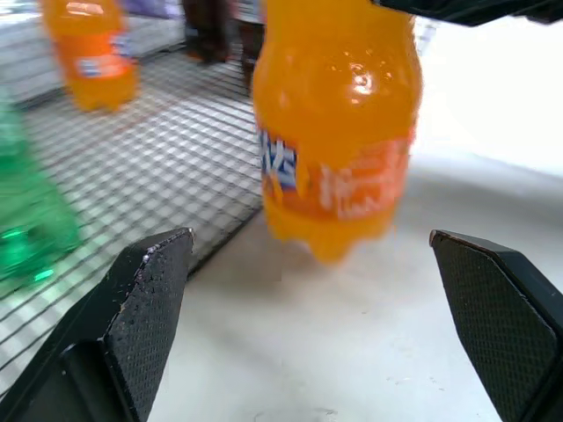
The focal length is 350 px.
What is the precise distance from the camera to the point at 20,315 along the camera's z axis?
0.550ft

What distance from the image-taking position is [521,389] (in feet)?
0.212

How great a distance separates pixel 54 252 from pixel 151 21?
1.160 feet

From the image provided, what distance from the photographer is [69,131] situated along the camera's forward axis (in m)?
0.285

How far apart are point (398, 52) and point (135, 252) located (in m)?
0.096

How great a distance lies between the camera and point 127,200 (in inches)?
8.84

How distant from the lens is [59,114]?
303 millimetres

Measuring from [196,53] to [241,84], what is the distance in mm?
72

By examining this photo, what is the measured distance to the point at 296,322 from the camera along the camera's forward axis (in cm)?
16.1

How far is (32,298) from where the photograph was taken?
0.174 meters

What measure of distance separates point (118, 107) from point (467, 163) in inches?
11.45

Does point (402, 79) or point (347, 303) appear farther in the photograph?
point (347, 303)

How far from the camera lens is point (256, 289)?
17.5 cm

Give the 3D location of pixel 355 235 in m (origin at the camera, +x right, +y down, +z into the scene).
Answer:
(0.030, 0.009, 0.136)

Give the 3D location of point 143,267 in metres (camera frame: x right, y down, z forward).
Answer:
(-0.028, 0.011, 0.070)

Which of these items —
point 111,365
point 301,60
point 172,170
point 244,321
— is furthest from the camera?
point 172,170

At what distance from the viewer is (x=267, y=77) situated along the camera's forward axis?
0.375 feet

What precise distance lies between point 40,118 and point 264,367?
29.6 centimetres

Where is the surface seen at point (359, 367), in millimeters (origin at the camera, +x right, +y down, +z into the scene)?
(33, 65, 145)

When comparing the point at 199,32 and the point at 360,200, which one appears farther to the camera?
the point at 199,32

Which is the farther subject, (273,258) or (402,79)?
(273,258)

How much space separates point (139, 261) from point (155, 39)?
420mm

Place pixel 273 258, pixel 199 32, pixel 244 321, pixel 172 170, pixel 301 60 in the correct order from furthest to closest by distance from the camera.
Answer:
pixel 199 32, pixel 172 170, pixel 273 258, pixel 244 321, pixel 301 60
